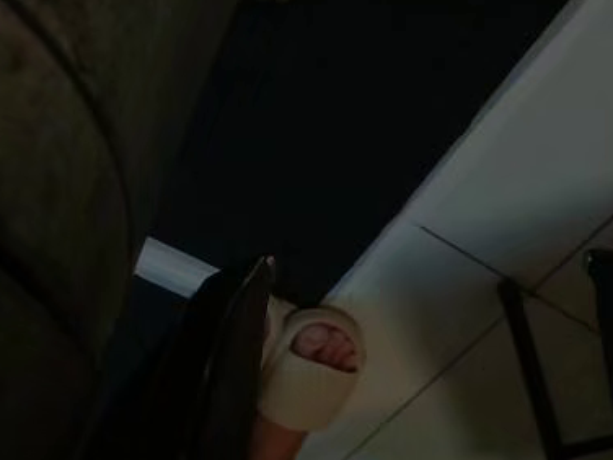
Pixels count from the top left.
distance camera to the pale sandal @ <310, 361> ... 0.689 m
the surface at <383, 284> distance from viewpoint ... 0.674 m
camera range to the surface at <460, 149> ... 0.566 m
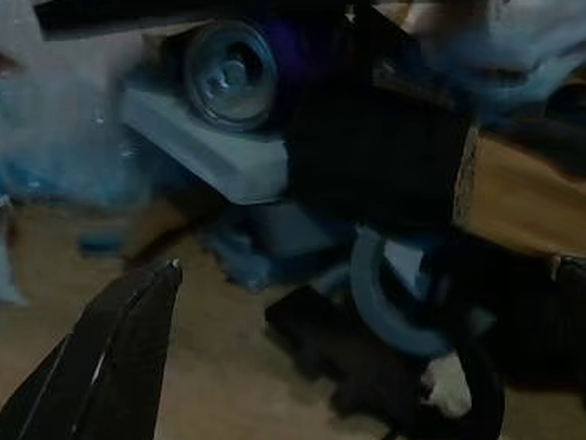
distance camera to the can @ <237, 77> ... 0.380 m
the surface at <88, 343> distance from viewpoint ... 0.082 m
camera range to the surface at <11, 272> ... 0.365 m
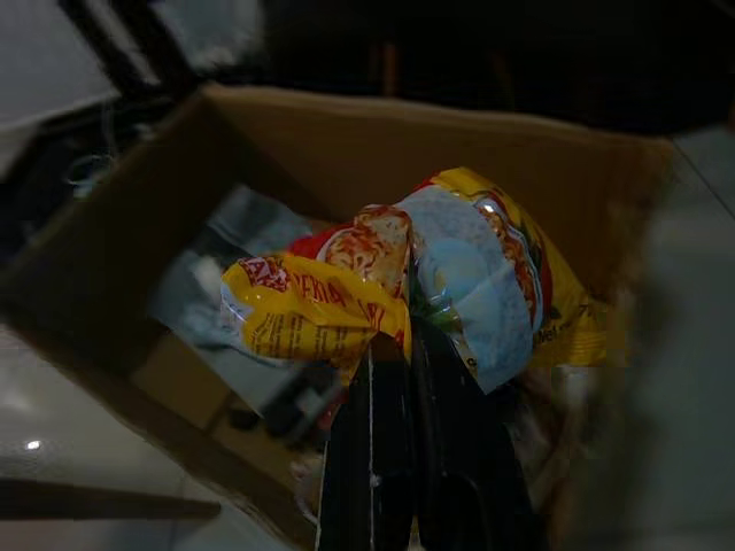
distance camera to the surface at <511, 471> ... 0.066 m
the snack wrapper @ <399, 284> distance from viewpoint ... 0.117 m
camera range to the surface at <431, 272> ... 0.122 m
